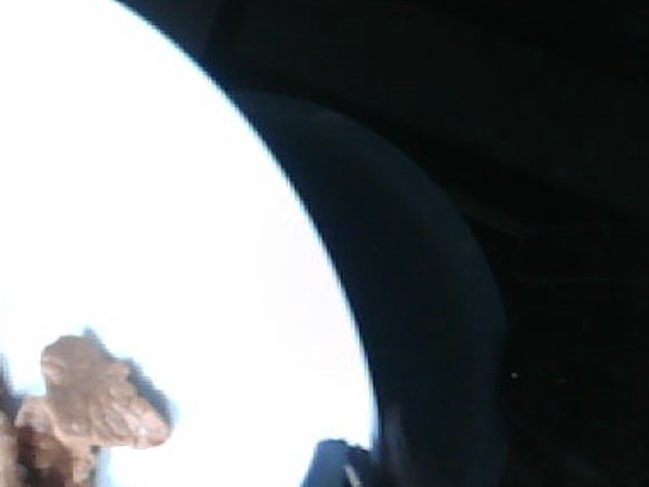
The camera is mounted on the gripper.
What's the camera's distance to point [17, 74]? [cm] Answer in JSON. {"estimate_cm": 15.4}
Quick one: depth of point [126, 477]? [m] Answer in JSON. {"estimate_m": 0.157}
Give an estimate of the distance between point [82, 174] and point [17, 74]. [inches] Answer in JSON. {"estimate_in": 0.8}
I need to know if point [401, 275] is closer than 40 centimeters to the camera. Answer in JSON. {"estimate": true}
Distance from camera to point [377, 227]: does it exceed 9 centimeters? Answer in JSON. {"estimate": true}
